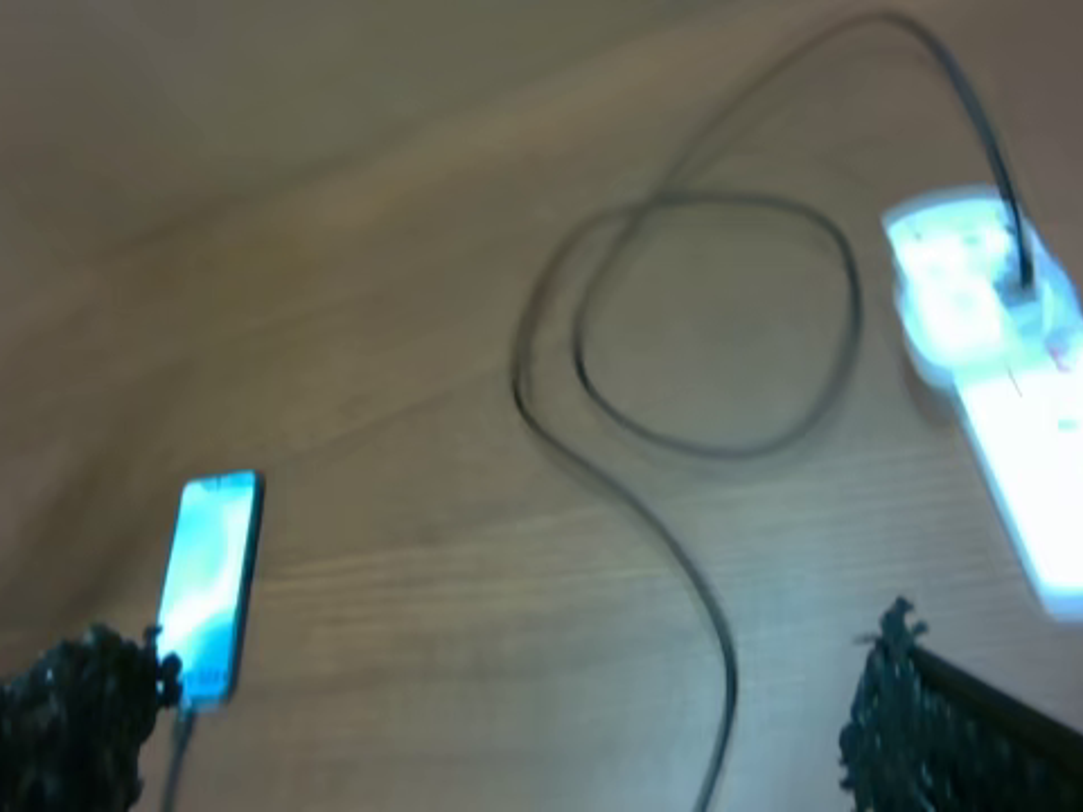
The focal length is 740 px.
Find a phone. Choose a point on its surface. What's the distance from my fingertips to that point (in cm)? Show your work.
Where the fingertips would meet: pixel (508, 671), depth ≈ 9.5 cm
Phone: pixel (217, 517), depth ≈ 53.8 cm
Ahead = object depth - fingertip depth = 53.8 - 9.5 = 44.3 cm
Right of the fingertips ≈ -21.5 cm
Down from the fingertips ≈ 5.0 cm
Total distance = √(ahead² + right² + down²) = √(44.3² + (-21.5)² + 5.0²) = 49.5 cm
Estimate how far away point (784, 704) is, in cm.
35.3
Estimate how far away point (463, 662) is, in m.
0.426
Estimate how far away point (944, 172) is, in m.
0.432
